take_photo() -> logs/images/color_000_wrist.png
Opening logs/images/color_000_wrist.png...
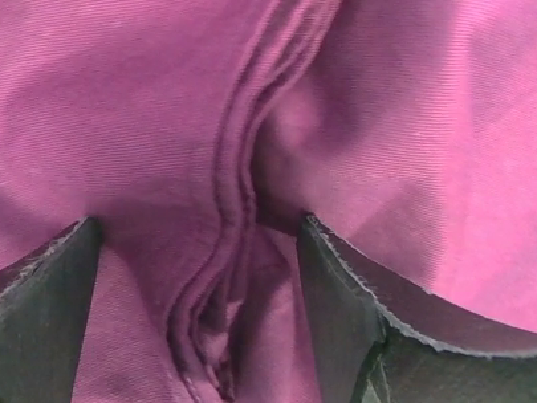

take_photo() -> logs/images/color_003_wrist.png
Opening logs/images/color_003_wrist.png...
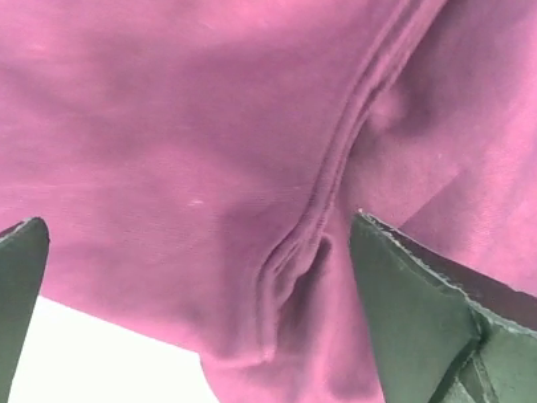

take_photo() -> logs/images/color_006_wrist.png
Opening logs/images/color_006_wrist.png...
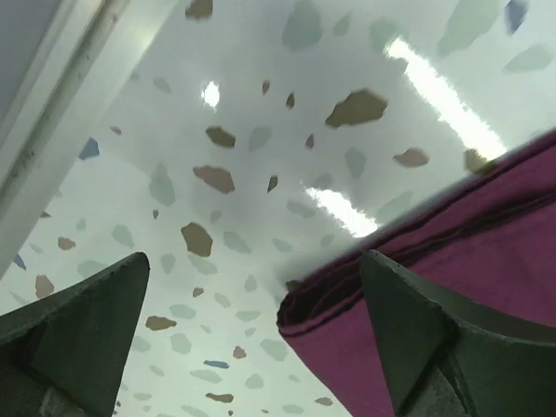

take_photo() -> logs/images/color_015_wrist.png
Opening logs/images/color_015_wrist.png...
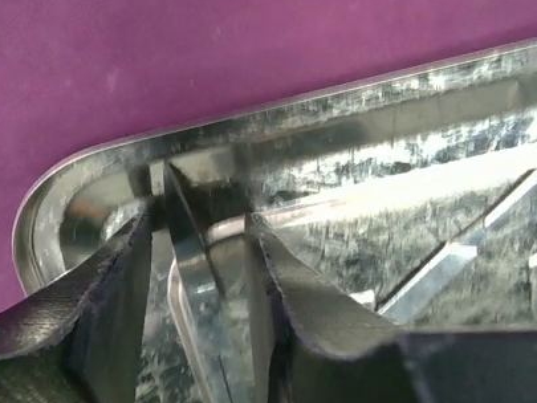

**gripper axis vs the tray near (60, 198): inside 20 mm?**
No

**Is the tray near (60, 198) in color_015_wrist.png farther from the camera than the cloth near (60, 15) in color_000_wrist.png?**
Yes

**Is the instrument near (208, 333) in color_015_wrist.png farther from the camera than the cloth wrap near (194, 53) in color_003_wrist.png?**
No

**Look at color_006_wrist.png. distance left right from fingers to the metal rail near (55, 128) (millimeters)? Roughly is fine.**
97 mm left

